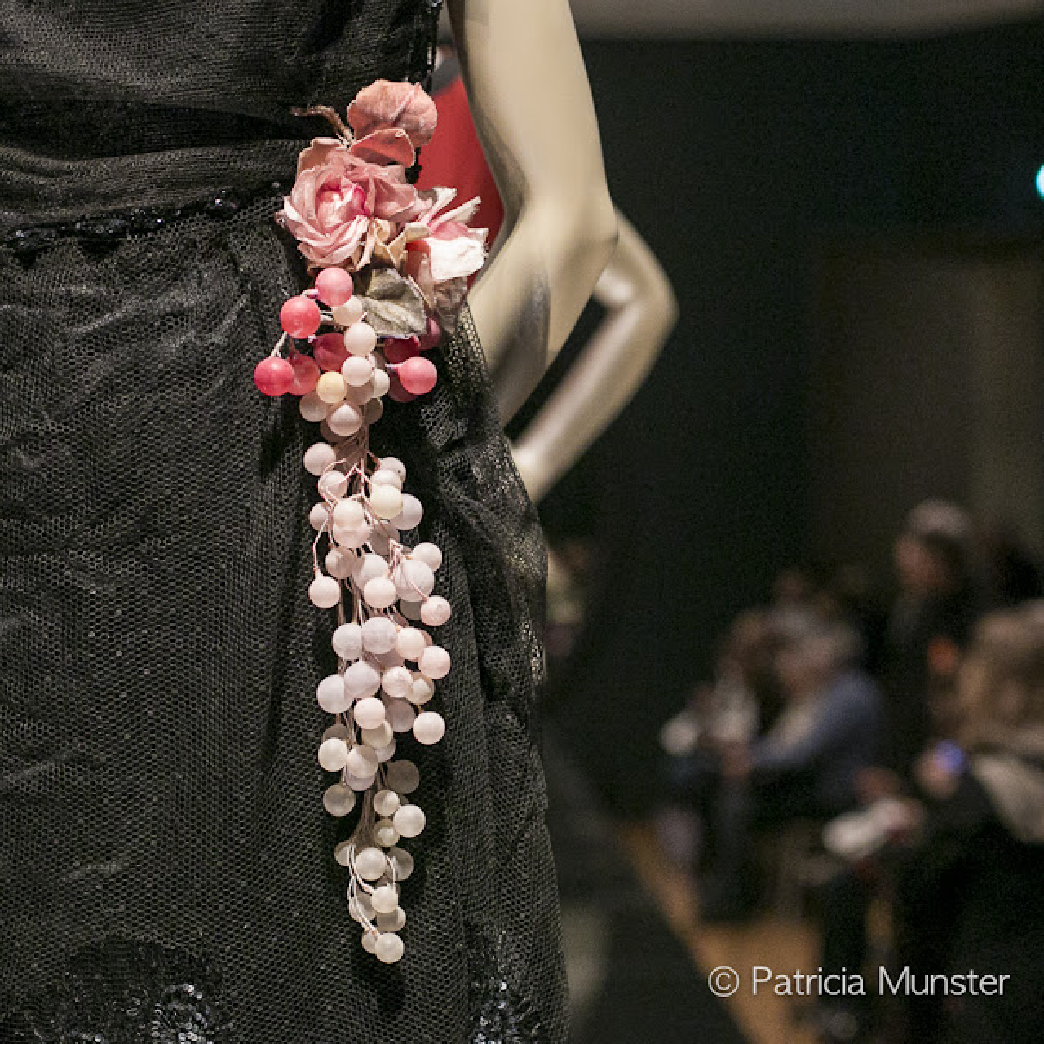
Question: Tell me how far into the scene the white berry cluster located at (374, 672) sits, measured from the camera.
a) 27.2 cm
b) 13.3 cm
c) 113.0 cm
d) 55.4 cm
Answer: c) 113.0 cm

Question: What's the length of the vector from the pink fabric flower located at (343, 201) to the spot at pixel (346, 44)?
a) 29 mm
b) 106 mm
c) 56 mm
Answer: b) 106 mm

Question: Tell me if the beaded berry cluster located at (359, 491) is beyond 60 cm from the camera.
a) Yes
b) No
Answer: a) Yes

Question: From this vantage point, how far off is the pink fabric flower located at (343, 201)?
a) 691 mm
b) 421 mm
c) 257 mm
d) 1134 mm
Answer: d) 1134 mm

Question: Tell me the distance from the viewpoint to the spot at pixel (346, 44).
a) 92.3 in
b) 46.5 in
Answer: b) 46.5 in

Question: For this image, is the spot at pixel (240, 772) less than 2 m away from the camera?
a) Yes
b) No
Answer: a) Yes

